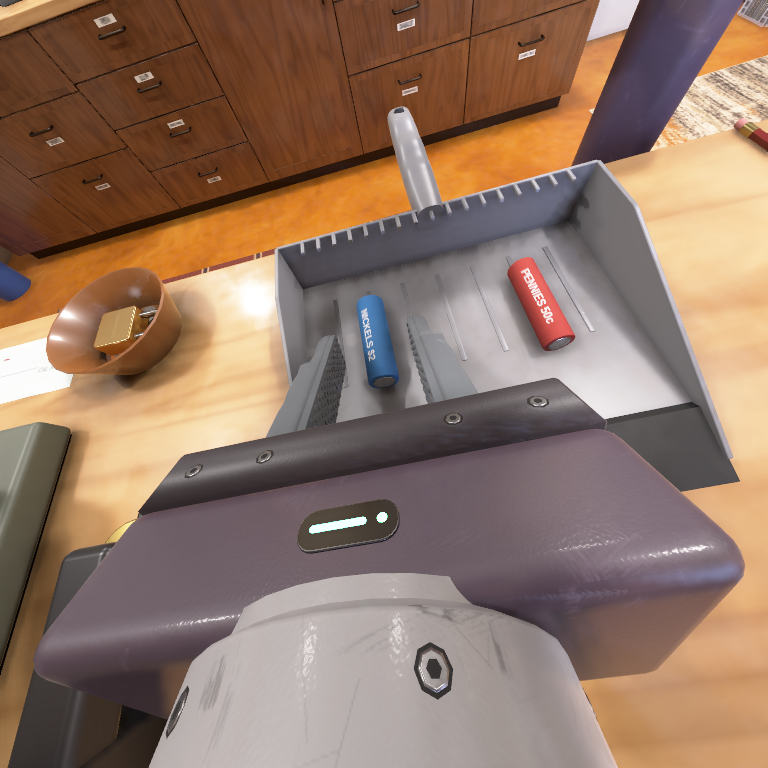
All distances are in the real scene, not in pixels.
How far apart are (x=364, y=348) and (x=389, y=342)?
0.061 ft

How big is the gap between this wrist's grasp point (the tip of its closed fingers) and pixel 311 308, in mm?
93

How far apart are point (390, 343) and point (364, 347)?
19mm

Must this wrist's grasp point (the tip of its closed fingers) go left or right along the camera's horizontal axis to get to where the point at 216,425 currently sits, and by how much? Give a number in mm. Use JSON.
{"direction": "left", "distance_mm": 126}

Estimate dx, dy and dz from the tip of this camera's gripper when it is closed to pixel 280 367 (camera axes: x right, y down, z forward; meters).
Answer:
(-0.080, 0.014, 0.046)

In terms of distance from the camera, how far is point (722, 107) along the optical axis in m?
1.433

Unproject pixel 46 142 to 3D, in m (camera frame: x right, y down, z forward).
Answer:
(-1.692, -1.211, 1.383)

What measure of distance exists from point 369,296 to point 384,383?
0.070 meters

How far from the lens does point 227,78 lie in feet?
4.228

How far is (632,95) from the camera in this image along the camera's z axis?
0.335m

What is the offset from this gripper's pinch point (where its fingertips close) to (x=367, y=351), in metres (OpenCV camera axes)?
(-0.006, 0.005, 0.012)

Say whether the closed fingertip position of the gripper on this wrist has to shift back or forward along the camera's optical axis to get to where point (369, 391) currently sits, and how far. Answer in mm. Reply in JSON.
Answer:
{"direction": "forward", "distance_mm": 20}

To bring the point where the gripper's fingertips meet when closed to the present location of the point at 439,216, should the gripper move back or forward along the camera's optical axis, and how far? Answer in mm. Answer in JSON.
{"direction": "forward", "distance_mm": 25}

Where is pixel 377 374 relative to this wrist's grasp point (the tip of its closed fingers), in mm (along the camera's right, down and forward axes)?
(2, 21, 1)

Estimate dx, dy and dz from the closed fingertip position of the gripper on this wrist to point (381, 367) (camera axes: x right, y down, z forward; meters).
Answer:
(0.004, 0.016, 0.002)

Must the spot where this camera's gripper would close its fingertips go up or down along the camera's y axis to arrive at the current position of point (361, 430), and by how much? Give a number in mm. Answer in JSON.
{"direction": "down", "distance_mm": 40}

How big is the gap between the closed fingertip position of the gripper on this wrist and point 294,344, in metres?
0.064

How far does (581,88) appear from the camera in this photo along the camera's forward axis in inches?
66.68

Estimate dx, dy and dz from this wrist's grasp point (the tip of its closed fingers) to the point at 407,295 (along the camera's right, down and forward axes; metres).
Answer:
(0.026, -0.046, 0.047)

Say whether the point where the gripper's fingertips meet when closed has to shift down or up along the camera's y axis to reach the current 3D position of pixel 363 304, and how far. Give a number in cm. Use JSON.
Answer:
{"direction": "up", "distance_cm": 3.3}
